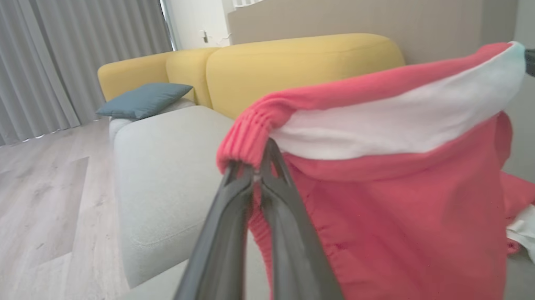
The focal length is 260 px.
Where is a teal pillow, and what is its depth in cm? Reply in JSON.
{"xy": [141, 103], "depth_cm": 158.0}
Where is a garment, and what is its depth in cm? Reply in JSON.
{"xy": [392, 136], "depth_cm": 11.4}
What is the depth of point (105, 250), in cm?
102.9
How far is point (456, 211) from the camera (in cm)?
13.0
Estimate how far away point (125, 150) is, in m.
1.08
